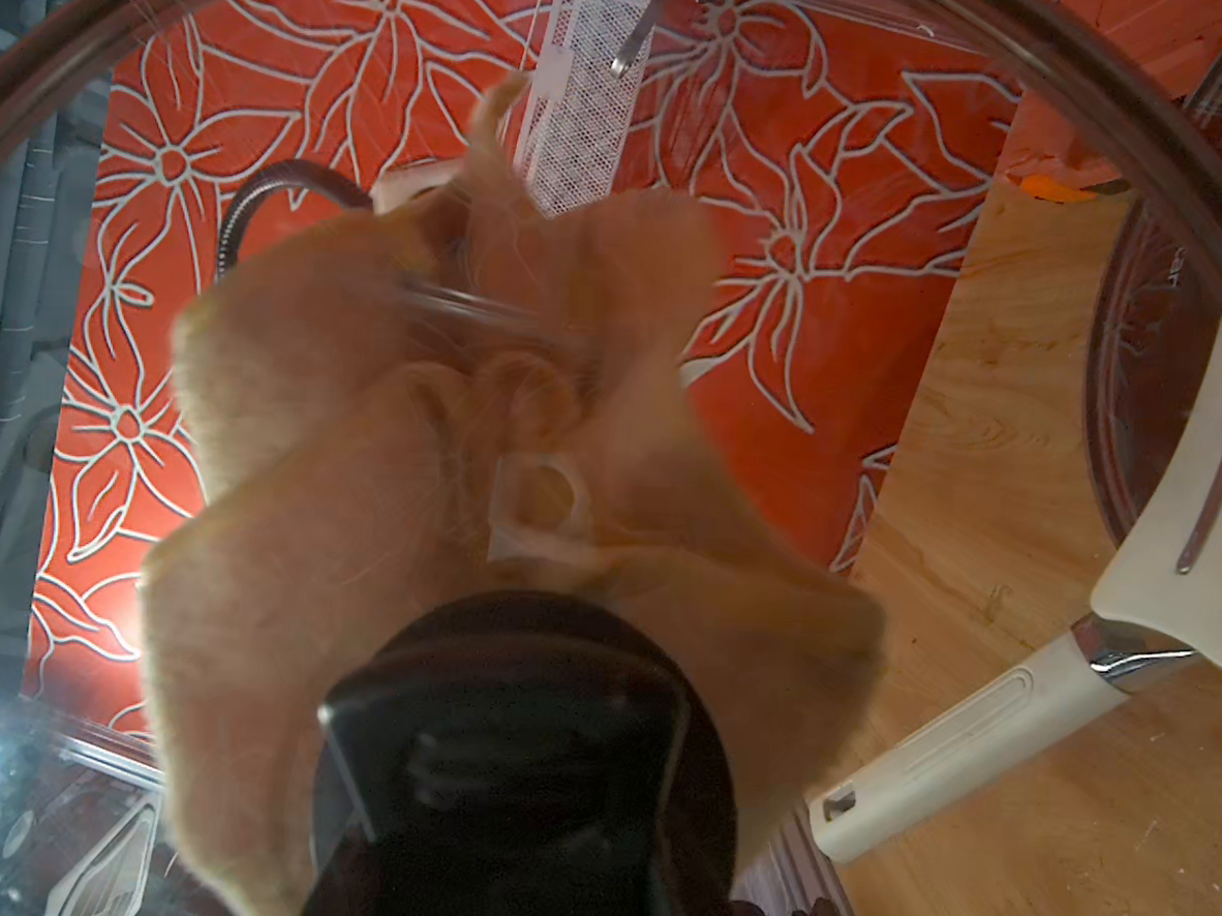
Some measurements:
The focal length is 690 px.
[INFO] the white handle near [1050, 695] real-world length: 16 cm
